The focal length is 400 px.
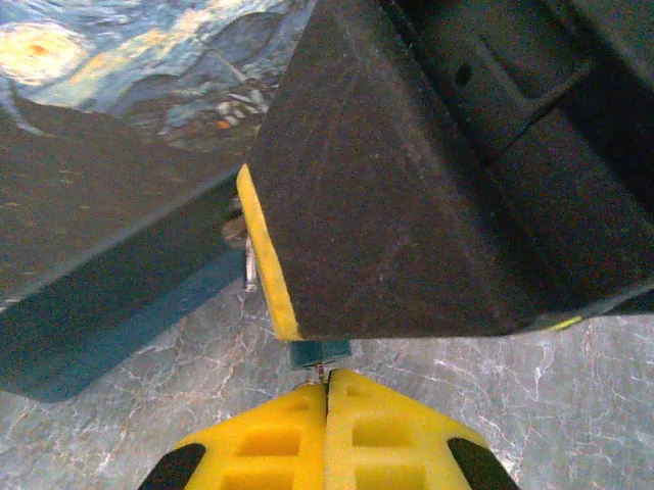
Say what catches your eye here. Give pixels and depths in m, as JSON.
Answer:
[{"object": "padlock", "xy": [319, 353], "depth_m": 0.089}]

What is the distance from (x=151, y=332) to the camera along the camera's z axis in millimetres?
139

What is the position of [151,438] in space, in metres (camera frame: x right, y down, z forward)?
(-0.056, 0.064, 0.132)

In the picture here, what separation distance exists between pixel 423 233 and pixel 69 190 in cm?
7.9

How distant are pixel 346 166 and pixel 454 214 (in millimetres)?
18

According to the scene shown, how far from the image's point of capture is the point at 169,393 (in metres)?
0.139

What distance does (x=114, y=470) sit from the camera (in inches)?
4.97

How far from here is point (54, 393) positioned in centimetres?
12.2

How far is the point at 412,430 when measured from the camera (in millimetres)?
68

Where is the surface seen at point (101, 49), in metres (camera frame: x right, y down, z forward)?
(-0.059, -0.053, 0.107)

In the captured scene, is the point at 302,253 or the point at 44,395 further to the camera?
the point at 44,395

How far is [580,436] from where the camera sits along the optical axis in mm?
161

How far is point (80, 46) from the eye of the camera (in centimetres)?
10.6

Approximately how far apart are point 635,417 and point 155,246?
0.201 metres

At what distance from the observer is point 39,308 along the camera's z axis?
0.272 feet

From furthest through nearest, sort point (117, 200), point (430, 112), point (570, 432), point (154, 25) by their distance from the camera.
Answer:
point (570, 432) > point (154, 25) > point (117, 200) > point (430, 112)

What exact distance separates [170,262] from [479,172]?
87mm

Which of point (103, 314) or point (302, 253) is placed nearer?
point (302, 253)
